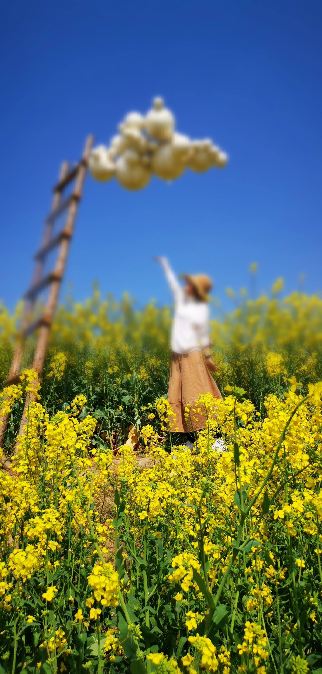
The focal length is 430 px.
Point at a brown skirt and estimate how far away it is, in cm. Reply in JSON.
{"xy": [188, 389], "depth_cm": 448.4}
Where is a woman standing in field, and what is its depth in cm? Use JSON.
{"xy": [190, 350], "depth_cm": 437.4}
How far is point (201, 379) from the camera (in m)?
4.474
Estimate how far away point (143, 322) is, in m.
5.645
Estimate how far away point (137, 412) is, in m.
5.617
